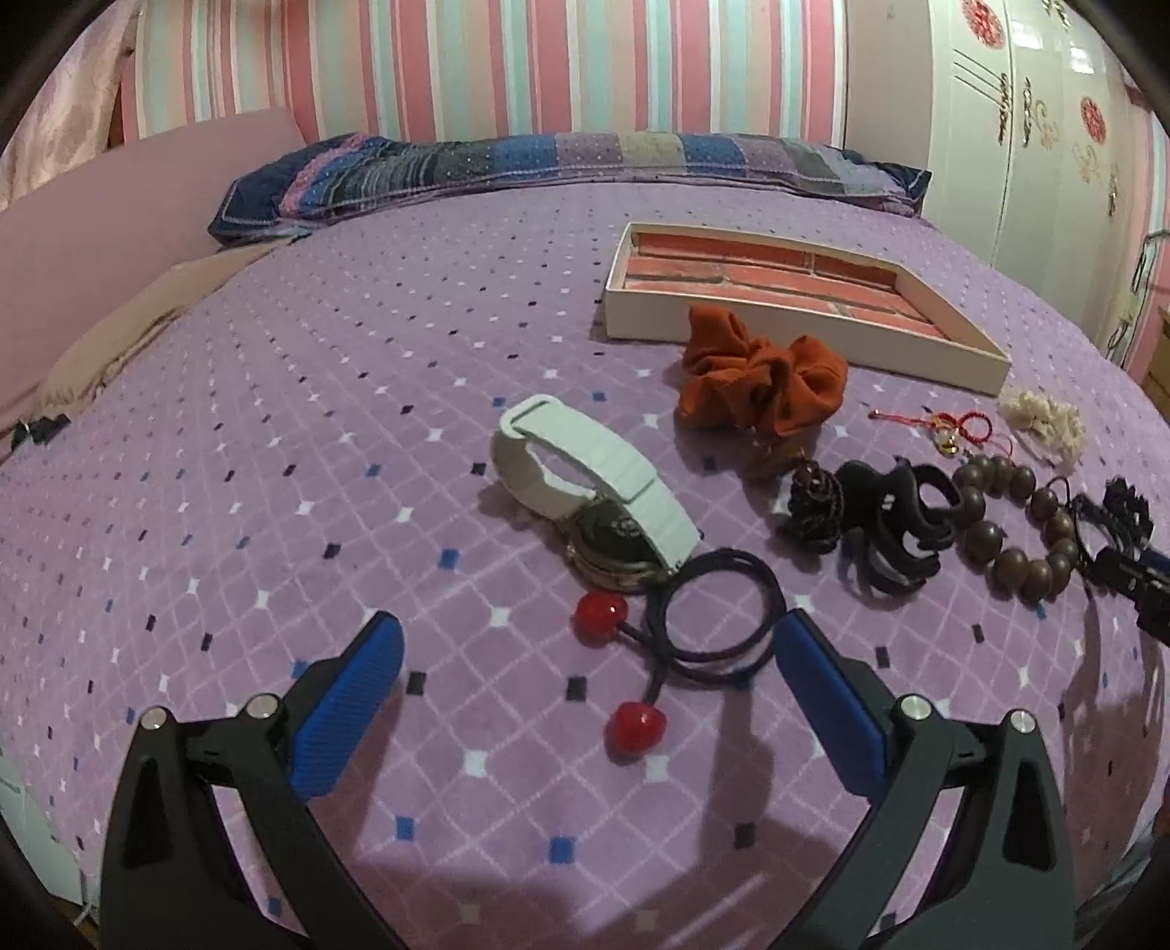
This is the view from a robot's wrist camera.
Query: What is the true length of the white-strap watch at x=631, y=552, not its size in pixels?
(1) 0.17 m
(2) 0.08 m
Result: 2
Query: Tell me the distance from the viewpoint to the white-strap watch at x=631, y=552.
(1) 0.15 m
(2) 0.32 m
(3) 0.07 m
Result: 1
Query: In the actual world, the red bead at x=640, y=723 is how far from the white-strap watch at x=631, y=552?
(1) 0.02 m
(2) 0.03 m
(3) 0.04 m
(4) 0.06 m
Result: 4
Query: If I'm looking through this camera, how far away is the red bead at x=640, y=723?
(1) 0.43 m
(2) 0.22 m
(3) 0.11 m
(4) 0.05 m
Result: 3
